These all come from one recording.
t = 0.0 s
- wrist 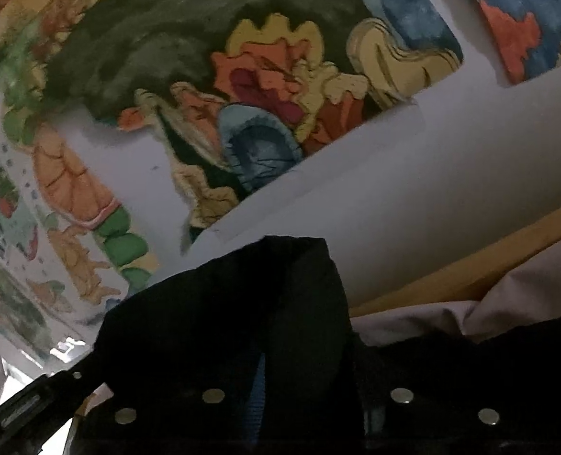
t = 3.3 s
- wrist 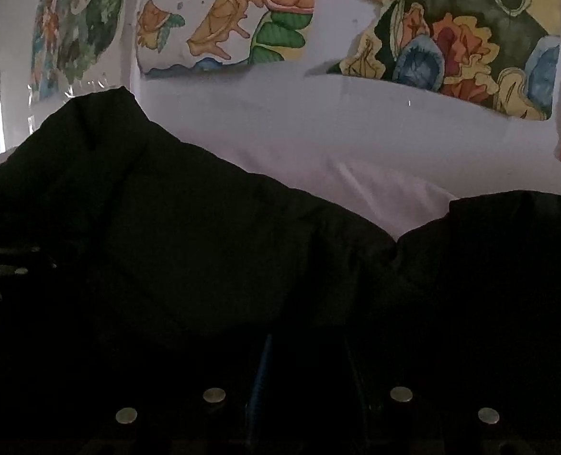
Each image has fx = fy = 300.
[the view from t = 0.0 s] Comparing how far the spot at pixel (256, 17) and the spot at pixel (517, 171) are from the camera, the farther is the spot at pixel (517, 171).
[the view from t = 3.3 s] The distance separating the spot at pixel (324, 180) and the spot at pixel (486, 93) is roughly 18.4 centimetres.
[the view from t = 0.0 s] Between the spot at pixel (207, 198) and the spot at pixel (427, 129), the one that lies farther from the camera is the spot at pixel (207, 198).
